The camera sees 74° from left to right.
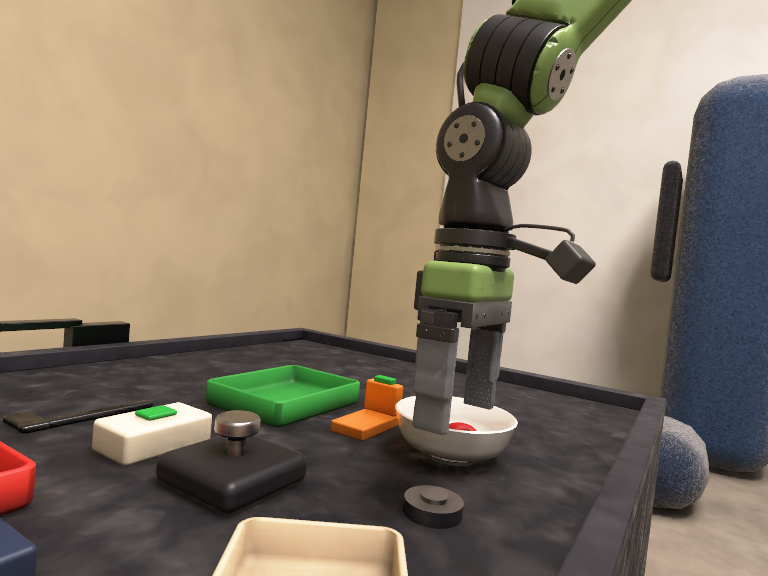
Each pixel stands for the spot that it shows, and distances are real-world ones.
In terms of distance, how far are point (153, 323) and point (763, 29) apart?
3.002m

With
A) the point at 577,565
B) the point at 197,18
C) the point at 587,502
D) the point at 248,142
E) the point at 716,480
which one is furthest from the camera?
the point at 248,142

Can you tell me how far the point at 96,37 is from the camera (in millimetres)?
1950

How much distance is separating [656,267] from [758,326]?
1.237 feet

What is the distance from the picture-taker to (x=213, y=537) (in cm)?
37.3

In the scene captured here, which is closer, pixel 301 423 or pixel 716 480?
pixel 301 423

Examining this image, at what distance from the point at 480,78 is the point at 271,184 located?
8.293 ft

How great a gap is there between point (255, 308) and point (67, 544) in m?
2.506

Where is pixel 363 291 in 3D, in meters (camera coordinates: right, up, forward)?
(-0.137, -0.023, 3.386)

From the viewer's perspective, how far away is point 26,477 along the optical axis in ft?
1.253

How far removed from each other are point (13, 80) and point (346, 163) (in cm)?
191.9

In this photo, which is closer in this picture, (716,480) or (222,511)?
(222,511)

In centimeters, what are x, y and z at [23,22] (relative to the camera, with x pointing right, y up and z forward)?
(-124.2, 91.5, 174.4)

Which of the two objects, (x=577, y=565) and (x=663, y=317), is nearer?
(x=577, y=565)

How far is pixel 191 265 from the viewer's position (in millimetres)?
2423

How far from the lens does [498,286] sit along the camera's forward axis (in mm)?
430

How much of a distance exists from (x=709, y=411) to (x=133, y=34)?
258.2 cm

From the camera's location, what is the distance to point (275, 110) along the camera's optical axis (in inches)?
109.14

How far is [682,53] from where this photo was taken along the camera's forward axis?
2384mm

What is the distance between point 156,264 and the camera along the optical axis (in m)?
2.267

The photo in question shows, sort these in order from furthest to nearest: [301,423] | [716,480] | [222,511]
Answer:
1. [716,480]
2. [301,423]
3. [222,511]

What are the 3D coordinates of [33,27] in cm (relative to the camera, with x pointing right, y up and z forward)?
(-122.6, 91.1, 177.0)

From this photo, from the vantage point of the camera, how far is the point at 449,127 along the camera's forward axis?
0.415m
